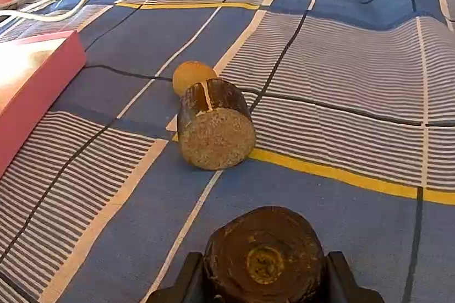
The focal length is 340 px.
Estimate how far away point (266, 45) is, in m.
0.23
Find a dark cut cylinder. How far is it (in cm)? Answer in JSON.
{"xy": [214, 126], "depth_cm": 14.0}
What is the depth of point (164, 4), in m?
0.30
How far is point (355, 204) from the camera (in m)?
0.14
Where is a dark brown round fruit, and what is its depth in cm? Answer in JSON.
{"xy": [263, 263], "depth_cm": 10.7}
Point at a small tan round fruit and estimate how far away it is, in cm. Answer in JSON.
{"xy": [193, 71], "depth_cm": 18.3}
